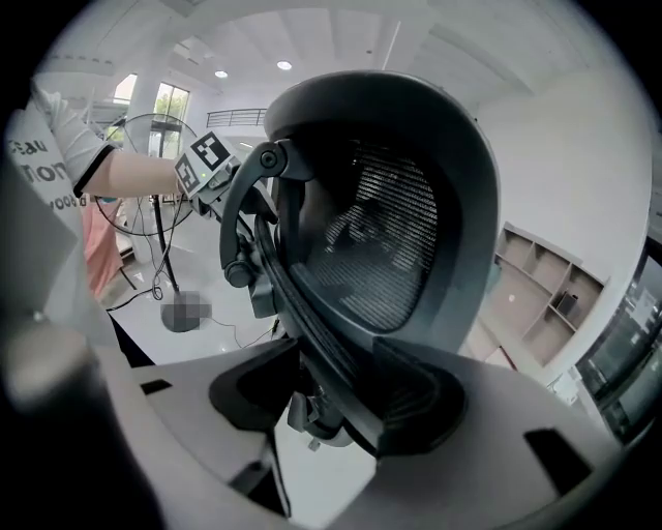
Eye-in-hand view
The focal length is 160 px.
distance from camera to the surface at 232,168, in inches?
8.3 inches
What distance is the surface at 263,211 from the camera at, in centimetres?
30.2 centimetres
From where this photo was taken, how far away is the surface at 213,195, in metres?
0.212 metres
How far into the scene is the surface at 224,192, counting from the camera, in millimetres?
225 millimetres
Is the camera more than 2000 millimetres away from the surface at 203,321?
No
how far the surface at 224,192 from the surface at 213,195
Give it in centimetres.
2.1 centimetres
